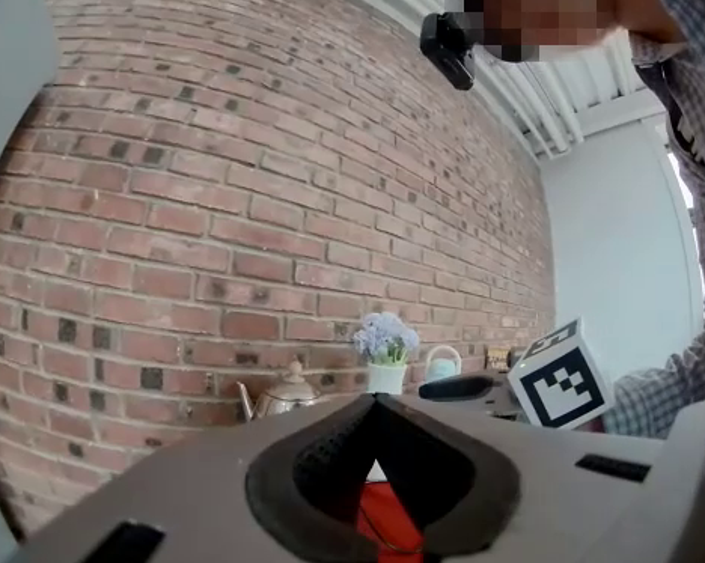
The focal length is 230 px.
If you measured straight from the kettle at [283, 393] to pixel [562, 279] with a ruler, what would you get? Tell me briefly. Straight line: 207.3 centimetres.
how far away is pixel [210, 413] from pixel [550, 202]
Tell me briefly. Around 247.0 centimetres, point to point.
What's the length of the vector from pixel [365, 297] to pixel [350, 386]? Tell me briefly. About 21.5 centimetres apart.
Depth reading at pixel [350, 386]? Tell me briefly. It's about 50.4 centimetres away.
